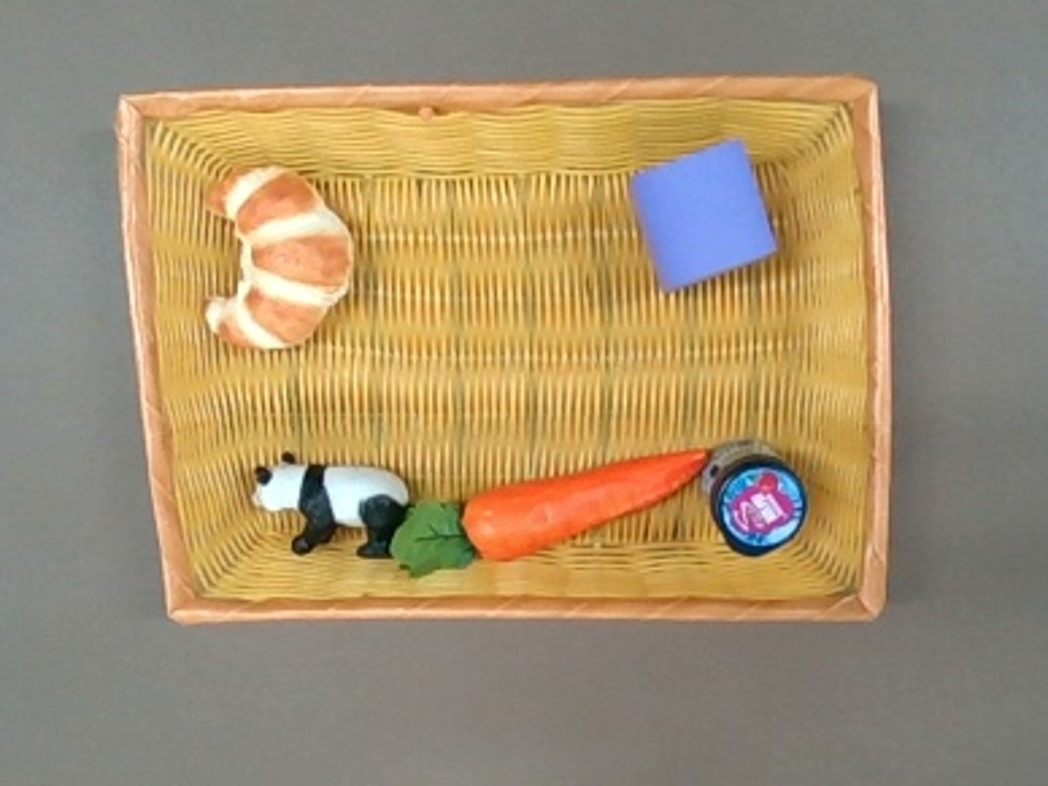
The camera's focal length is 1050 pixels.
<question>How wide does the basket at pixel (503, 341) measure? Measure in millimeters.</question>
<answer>278 millimeters.</answer>
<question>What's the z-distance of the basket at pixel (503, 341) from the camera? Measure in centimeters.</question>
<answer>61.1 centimeters.</answer>
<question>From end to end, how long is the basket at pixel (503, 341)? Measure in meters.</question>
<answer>0.397 meters.</answer>
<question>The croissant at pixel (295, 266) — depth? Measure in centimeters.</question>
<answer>56.2 centimeters.</answer>
